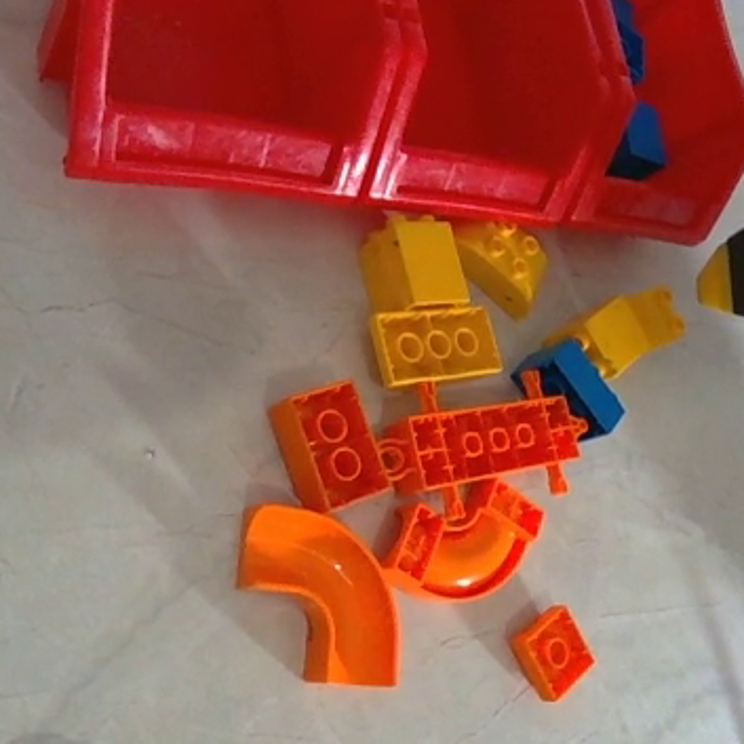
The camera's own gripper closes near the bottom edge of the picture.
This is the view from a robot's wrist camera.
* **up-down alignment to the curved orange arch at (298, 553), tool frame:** 0.114 m down
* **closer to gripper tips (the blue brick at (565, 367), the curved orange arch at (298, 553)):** the curved orange arch
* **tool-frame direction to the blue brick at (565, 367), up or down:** down
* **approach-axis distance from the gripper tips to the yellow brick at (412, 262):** 0.285 m
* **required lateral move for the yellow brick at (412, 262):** right
